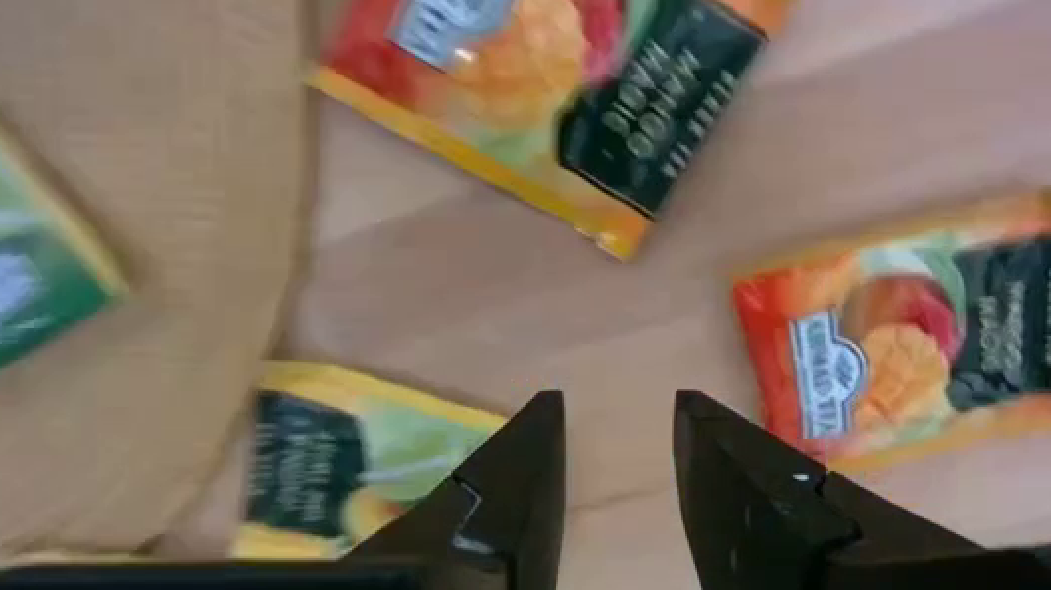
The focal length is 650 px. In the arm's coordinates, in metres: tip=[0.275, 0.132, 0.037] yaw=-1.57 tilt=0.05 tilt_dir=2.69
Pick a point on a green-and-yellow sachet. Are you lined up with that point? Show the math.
Green-and-yellow sachet: pixel (338, 467)
Spot straight below the gripper: (619, 313)
Error right in the image ≈ -0.071 m
Error up in the image ≈ -0.042 m
Image right, in the arm's axes = (cos(yaw), sin(yaw)) = (cos(-1.57), sin(-1.57)) = (0.001, -1.000)
Image up, in the arm's axes = (-sin(yaw), cos(yaw)) = (1.000, 0.001)
Move = error right × image right + error up × image up = -0.071 × (0.001, -1.000) + (-0.042) × (1.000, 0.001) = (-0.042, 0.071) m
New position = tip + move = (0.275, 0.132) + (-0.042, 0.071) = (0.233, 0.203) m
Distance to move = √((-0.042)² + 0.071²) = 0.082 m
Lined up (within 0.02 m)? 0.082 ≥ 0.02, so no
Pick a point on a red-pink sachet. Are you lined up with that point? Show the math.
Red-pink sachet: pixel (906, 350)
Spot straight below the gripper: (619, 313)
Error right in the image ≈ 0.068 m
Error up in the image ≈ -0.007 m
Image right, in the arm's axes = (cos(yaw), sin(yaw)) = (cos(-1.57), sin(-1.57)) = (0.001, -1.000)
Image up, in the arm's axes = (-sin(yaw), cos(yaw)) = (1.000, 0.001)
Move = error right × image right + error up × image up = 0.068 × (0.001, -1.000) + (-0.007) × (1.000, 0.001) = (-0.007, -0.068) m
New position = tip + move = (0.275, 0.132) + (-0.007, -0.068) = (0.268, 0.064) m
Distance to move = √((-0.007)² + (-0.068)²) = 0.068 m
Lined up (within 0.02 m)? 0.068 ≥ 0.02, so no
